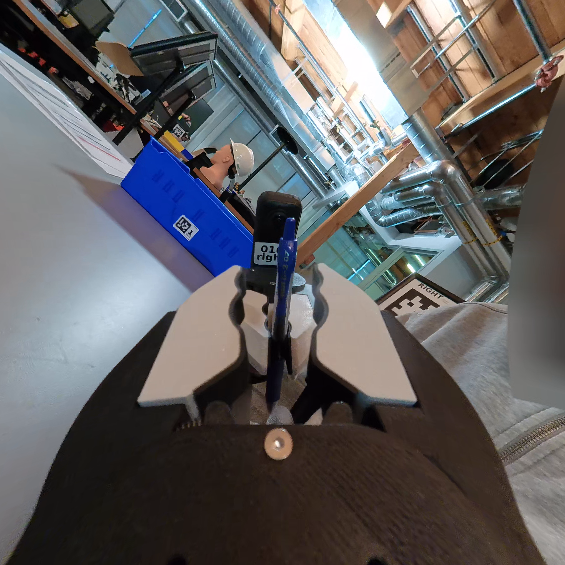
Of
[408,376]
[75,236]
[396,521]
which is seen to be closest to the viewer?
[396,521]

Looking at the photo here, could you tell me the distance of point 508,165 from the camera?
2.605m

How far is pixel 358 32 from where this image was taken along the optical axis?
6.851 ft

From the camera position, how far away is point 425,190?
101.36 inches

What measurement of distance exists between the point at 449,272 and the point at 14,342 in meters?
3.663

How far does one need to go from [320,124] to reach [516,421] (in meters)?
5.013

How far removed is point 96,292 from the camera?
0.636ft

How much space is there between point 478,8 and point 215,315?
3.445 metres

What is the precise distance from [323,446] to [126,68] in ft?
10.125

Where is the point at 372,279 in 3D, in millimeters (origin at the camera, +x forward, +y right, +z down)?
(4097, 1549, -53)

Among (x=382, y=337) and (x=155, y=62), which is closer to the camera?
(x=382, y=337)

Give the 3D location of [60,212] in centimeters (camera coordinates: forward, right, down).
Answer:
(23.3, -21.9, -6.9)

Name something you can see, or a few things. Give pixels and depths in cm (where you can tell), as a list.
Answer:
- blue pen (282, 293): 13.3 cm
- grey table (61, 305): 16.0 cm
- blue bin (183, 208): 43.7 cm
- printed sheet (61, 116)

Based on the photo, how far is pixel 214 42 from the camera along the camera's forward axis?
90.2cm

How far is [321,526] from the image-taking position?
1.56 inches

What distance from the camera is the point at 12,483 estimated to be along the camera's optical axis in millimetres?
90

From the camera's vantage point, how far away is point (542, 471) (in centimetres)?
17.4

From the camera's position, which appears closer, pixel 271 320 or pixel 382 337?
pixel 382 337
